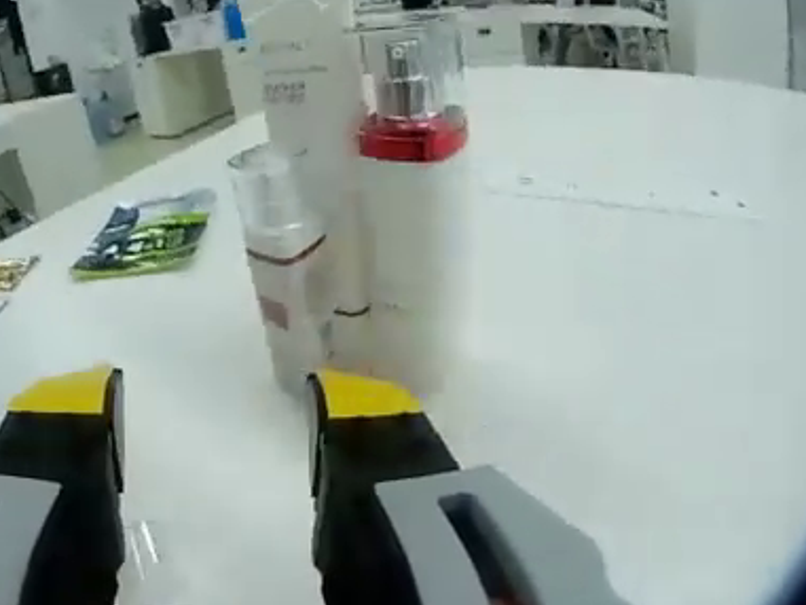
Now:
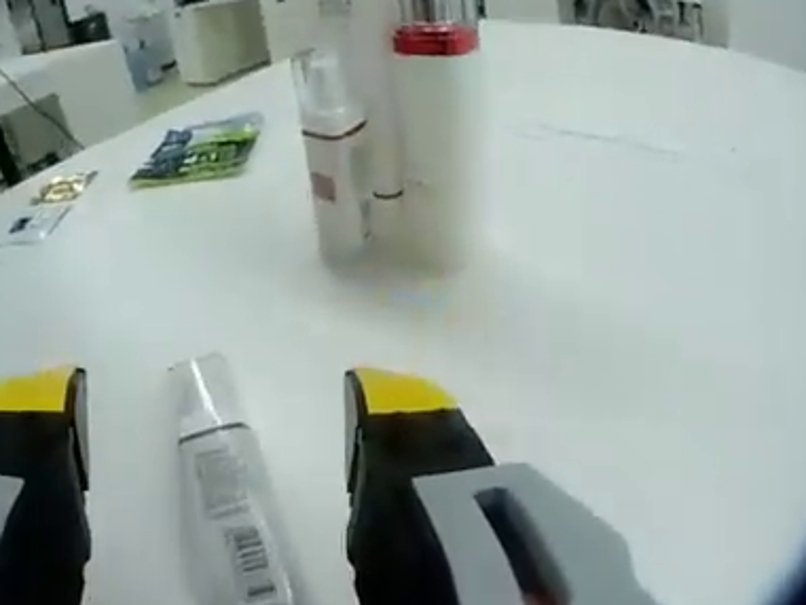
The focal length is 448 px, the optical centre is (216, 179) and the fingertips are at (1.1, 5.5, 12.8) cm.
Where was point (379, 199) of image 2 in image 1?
[342, 317]
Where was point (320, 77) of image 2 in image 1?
[267, 186]
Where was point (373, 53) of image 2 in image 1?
[332, 152]
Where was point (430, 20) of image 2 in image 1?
[406, 112]
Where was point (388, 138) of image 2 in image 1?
[352, 250]
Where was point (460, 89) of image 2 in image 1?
[446, 199]
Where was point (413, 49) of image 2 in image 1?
[384, 152]
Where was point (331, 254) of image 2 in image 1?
[286, 380]
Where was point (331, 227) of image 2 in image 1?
[285, 353]
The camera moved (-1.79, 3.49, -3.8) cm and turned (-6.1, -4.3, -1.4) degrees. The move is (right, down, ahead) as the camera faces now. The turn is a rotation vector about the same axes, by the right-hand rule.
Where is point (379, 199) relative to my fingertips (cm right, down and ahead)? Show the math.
Same point in image 1: (342, 317)
Lens distortion: too large to triangulate
Depth by eye ≈ 24.4 cm
Right of the camera ≈ 9.3 cm
Down from the camera ≈ 1.2 cm
From the fingertips = (right, down, depth) − fingertips = (9.3, 1.2, 24.4) − (1.1, 5.5, 12.8) = (8.2, -4.3, 11.6) cm
Would the fingertips close on that exact spot? no
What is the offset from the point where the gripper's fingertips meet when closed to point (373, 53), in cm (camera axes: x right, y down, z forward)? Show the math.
Same point in image 1: (332, 152)
Lens distortion: too large to triangulate
Depth by eye ≈ 20.8 cm
Right of the camera ≈ 7.9 cm
Down from the camera ≈ -6.3 cm
From the fingertips = (right, down, depth) − fingertips = (7.9, -6.3, 20.8) − (1.1, 5.5, 12.8) = (6.8, -11.8, 8.0) cm
Would the fingertips close on that exact spot? no
